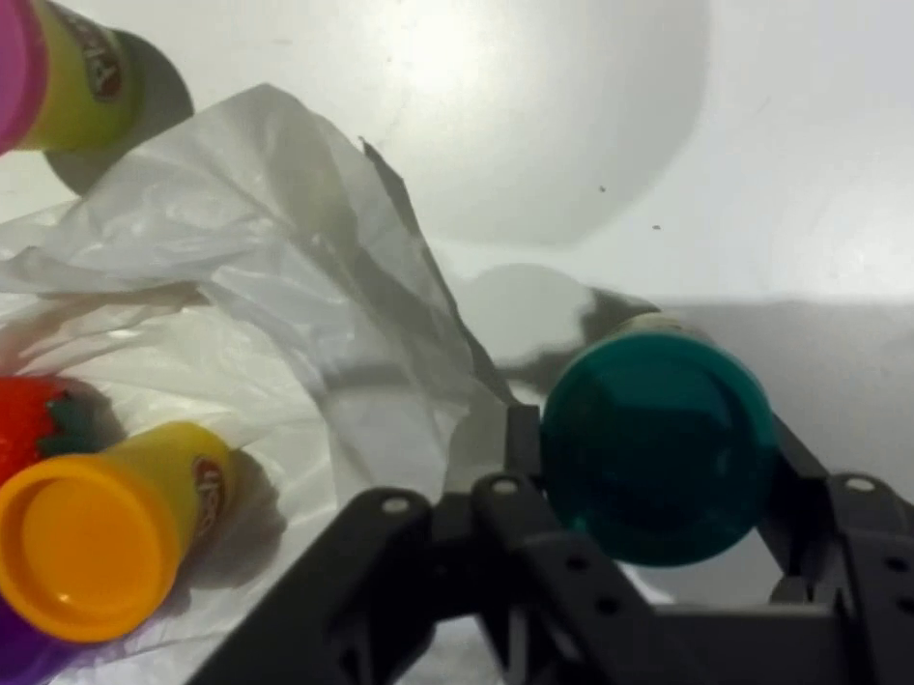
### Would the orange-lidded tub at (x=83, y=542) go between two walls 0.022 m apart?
No

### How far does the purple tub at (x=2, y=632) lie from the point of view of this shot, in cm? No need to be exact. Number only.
22

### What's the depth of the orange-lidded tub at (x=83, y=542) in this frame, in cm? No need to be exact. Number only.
19

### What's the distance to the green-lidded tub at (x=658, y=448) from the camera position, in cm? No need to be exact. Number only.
15

